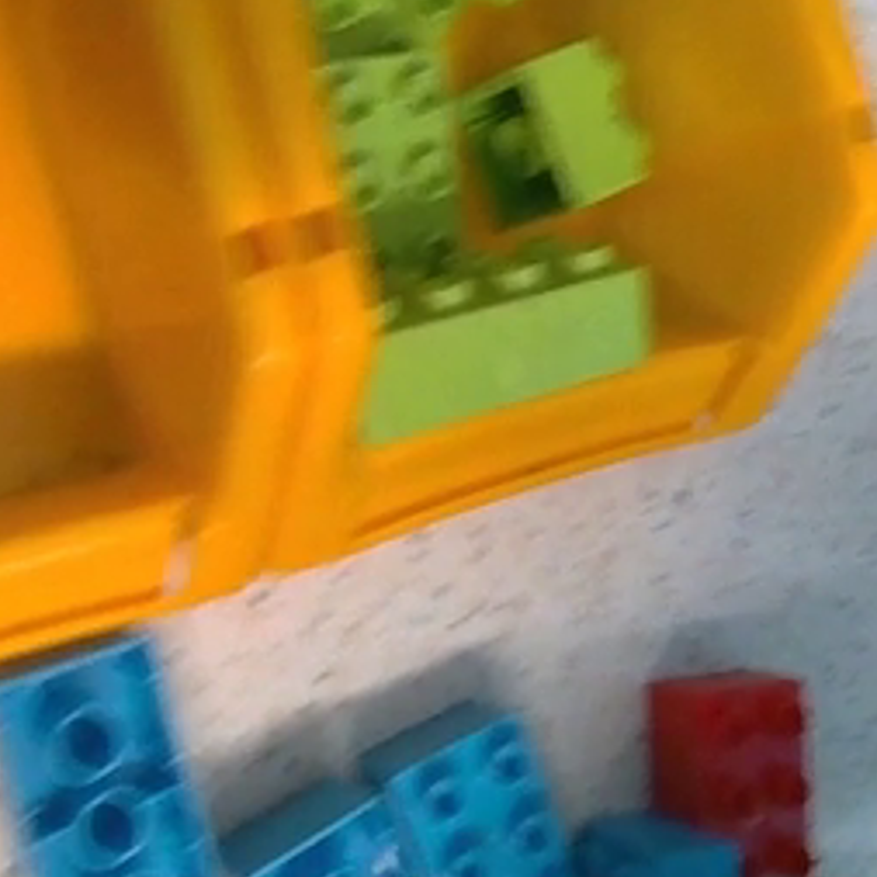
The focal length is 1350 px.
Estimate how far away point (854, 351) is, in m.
0.346
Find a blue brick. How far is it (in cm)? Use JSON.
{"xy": [84, 747], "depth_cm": 24.2}
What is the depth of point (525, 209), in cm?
29.0
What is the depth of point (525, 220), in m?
0.292
